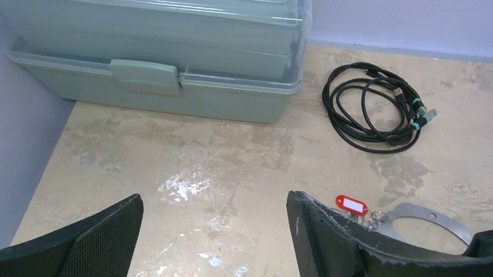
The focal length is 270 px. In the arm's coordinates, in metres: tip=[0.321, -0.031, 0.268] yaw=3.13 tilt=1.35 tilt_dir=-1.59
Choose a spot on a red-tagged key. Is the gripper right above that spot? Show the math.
Red-tagged key: at (348, 203)
Where the gripper would land: (222, 259)
Offset right in the picture ≈ 0.192 m
Offset up in the picture ≈ 0.078 m
Picture right, in the arm's axes = (cos(yaw), sin(yaw)) = (cos(3.13), sin(3.13)) = (-1.000, 0.012)
Picture up, in the arm's axes = (-sin(yaw), cos(yaw)) = (-0.012, -1.000)
Move = offset right × picture right + offset up × picture up = 0.192 × (-1.000, 0.012) + 0.078 × (-0.012, -1.000) = (-0.193, -0.076) m
New position = tip + move = (0.321, -0.031) + (-0.193, -0.076) = (0.128, -0.107) m
Distance to move = √((-0.193)² + (-0.076)²) = 0.207 m
Lined up (within 0.02 m)? 0.207 ≥ 0.02, so no
